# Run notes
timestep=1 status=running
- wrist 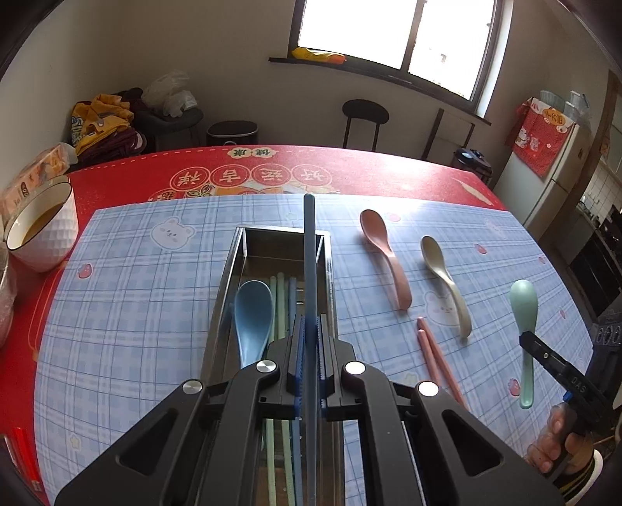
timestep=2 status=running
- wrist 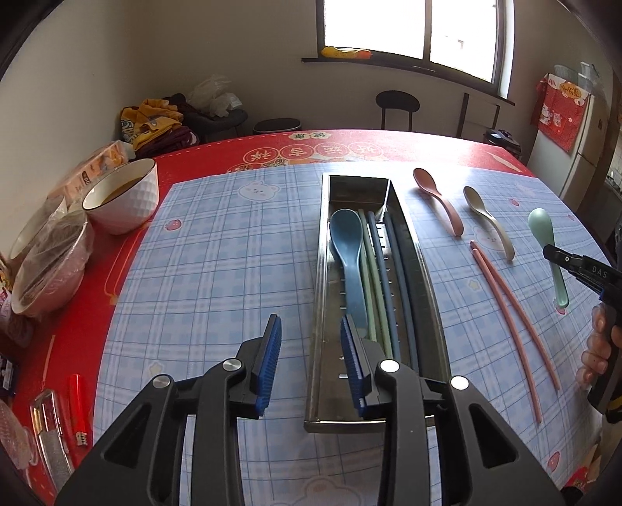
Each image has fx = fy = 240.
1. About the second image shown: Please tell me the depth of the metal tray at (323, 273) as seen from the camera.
18.9 cm
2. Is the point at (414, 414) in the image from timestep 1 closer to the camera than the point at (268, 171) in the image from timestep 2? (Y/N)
Y
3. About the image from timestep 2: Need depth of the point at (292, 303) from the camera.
21.8 cm
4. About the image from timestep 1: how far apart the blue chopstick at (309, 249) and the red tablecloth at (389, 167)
46.8 cm
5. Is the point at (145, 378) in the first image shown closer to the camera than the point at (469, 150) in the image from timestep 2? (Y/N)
Y
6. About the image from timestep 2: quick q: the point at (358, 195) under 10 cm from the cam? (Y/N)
N
